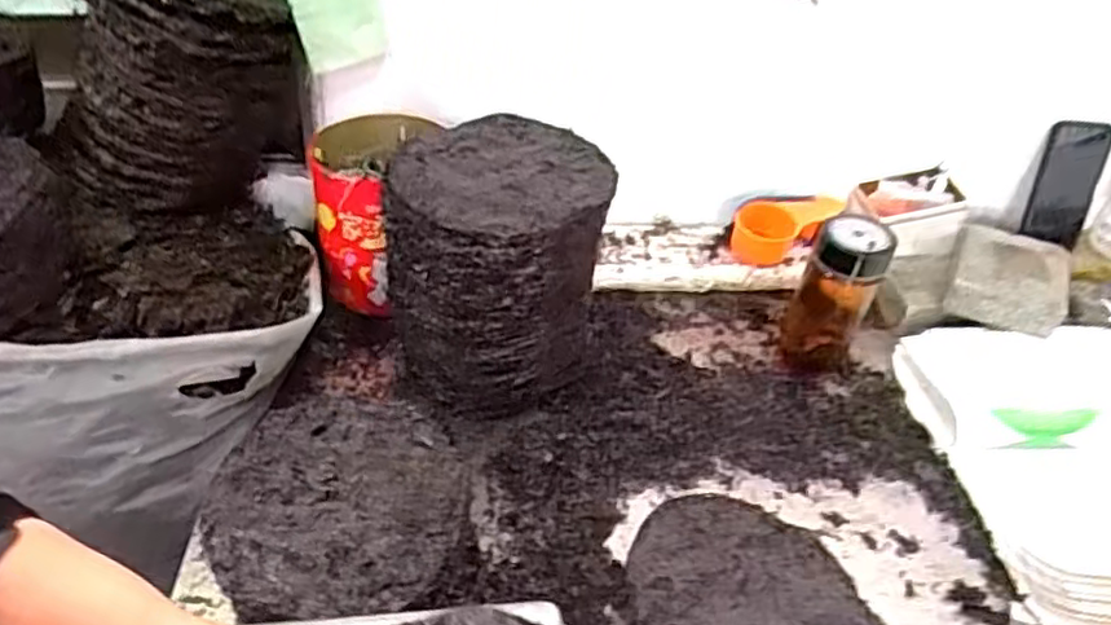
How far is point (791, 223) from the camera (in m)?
0.999
